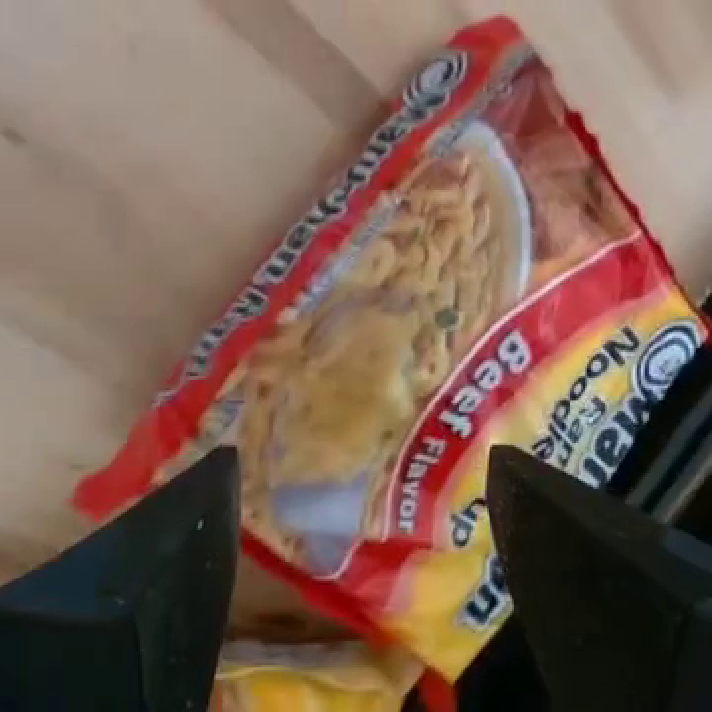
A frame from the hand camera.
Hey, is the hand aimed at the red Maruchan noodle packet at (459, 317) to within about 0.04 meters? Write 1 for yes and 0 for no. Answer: 1
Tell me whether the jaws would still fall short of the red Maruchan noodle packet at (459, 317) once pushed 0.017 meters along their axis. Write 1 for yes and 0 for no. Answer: 1
